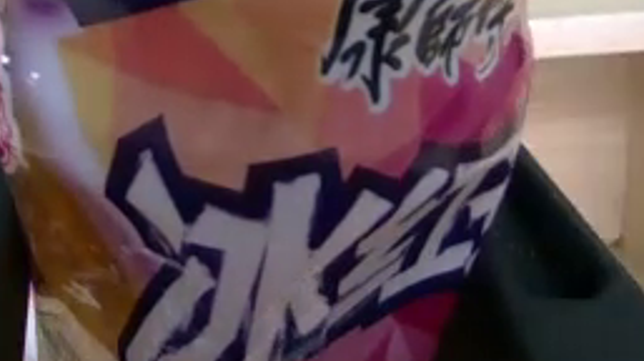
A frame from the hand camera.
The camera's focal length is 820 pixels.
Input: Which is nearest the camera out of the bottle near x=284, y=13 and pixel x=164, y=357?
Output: The bottle near x=284, y=13.
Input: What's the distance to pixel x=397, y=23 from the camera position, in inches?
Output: 2.6 in.
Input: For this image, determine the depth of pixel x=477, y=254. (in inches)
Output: 3.7 in.
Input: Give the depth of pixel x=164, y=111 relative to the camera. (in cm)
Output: 6.7 cm.
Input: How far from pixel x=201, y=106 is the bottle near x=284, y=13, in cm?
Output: 1.0 cm.
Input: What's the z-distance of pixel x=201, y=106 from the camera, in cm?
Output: 6.6 cm.
